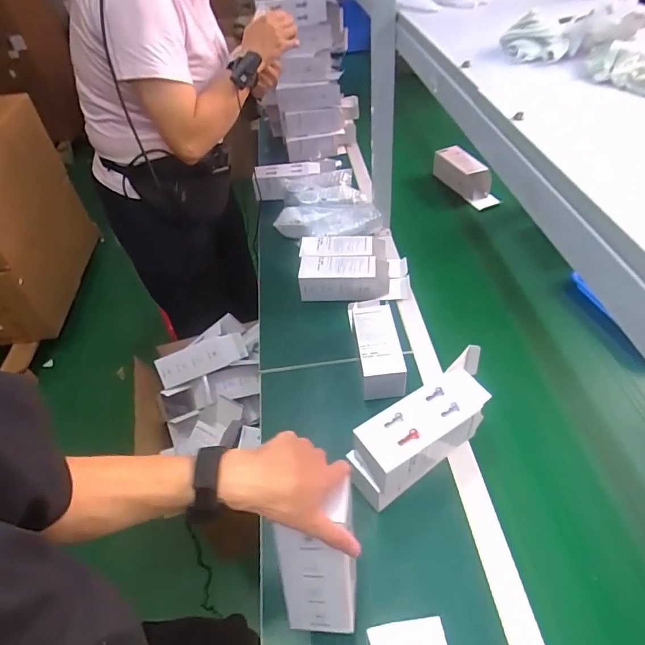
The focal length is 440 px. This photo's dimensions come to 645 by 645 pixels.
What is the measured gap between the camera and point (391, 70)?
1064 millimetres

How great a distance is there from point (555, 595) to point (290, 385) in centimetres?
55.8

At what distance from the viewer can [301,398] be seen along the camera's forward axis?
855mm

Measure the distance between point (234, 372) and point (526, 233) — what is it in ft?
2.501

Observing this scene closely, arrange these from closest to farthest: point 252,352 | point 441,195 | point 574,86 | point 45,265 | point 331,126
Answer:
point 574,86 → point 252,352 → point 441,195 → point 331,126 → point 45,265

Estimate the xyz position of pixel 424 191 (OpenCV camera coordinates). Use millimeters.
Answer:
(308, -396, 1319)

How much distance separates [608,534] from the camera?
0.711m

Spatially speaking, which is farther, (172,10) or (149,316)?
(149,316)

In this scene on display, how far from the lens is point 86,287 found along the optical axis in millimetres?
2237

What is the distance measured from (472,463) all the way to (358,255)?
483mm

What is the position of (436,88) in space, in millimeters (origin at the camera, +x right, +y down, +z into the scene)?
(170, -349, 651)

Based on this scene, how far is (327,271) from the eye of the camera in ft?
3.041

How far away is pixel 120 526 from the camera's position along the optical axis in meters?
0.375

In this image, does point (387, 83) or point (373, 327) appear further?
point (387, 83)

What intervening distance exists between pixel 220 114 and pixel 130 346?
1473 mm

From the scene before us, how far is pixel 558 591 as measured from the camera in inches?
27.54

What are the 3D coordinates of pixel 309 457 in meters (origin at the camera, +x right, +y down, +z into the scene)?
(-0.013, 0.133, 0.430)

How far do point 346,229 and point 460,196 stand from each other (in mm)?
381

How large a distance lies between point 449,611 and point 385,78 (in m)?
1.154

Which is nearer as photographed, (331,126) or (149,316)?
(331,126)

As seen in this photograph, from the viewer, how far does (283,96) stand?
1.399 metres

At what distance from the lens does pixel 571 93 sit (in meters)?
0.541

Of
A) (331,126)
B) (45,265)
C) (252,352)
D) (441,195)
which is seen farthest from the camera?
(45,265)
